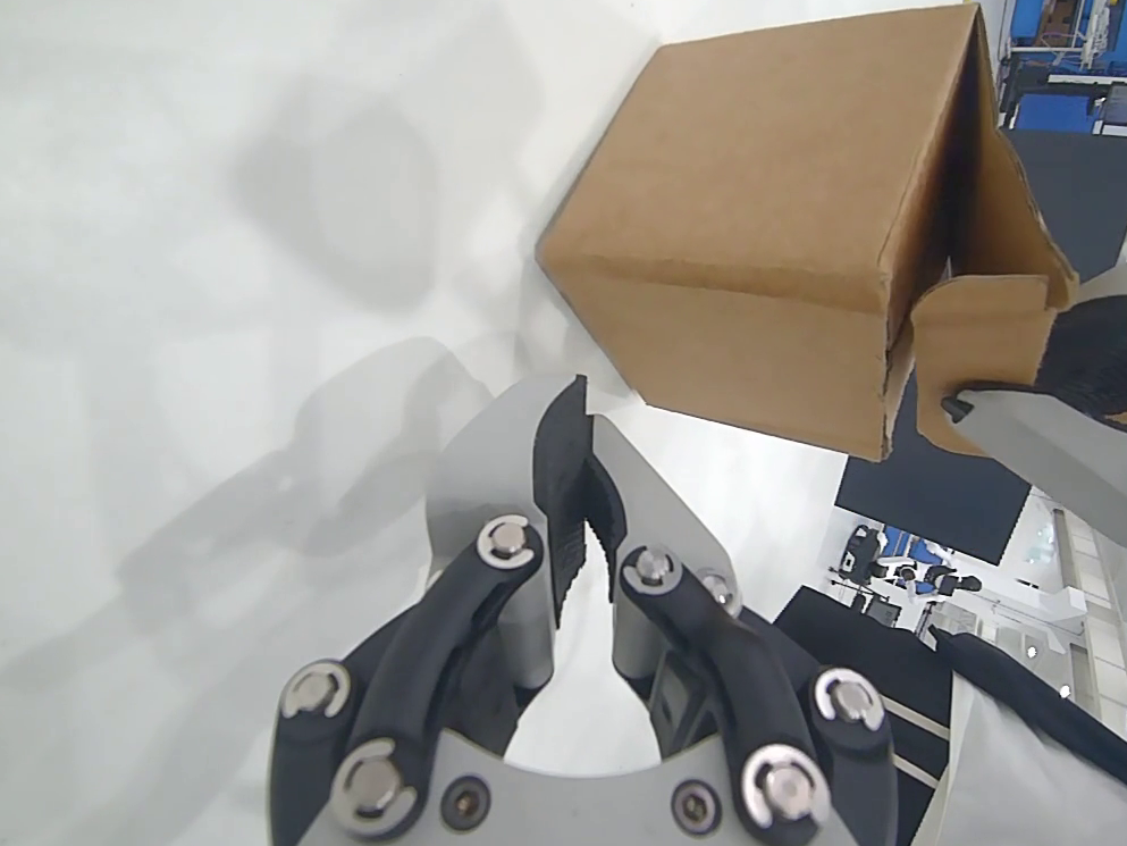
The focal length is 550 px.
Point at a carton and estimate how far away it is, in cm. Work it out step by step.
Location: (782, 240)
Edge pixels: (553, 286), (1042, 216)
Apparent span = √((1042 − 553)² + (286 − 216)²) = 494 px
Real span ≈ 10.4 cm
Depth = focal length × real span ÷ apparent span = 550 × 10.4 ÷ 494 = 11.6 cm
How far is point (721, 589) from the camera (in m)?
0.085
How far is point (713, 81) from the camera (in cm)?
13.6
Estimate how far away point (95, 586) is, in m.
0.085
